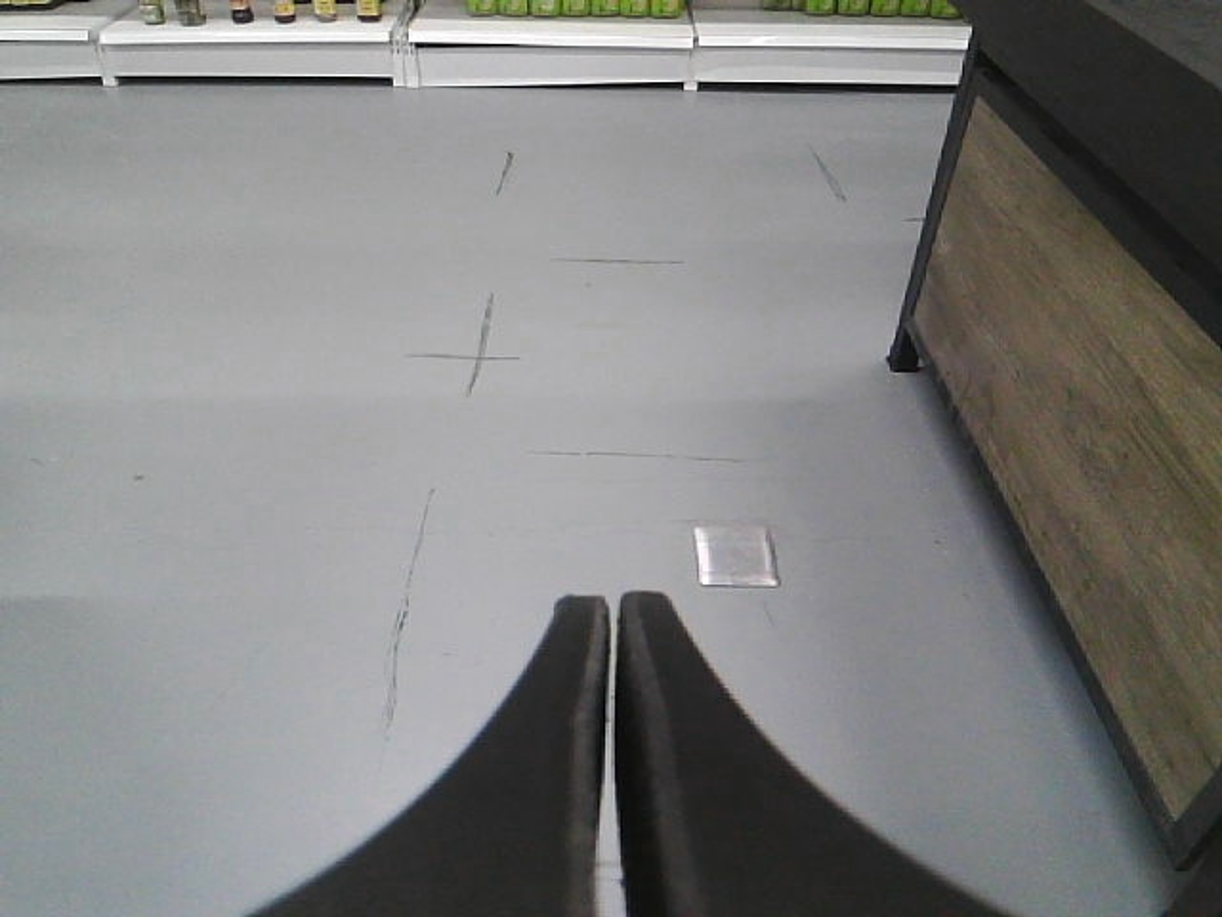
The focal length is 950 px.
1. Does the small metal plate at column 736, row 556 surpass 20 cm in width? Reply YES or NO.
NO.
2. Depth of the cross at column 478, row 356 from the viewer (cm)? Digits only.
184
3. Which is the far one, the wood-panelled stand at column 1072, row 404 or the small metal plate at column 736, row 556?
small metal plate
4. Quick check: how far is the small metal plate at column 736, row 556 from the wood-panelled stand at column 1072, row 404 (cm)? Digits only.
50
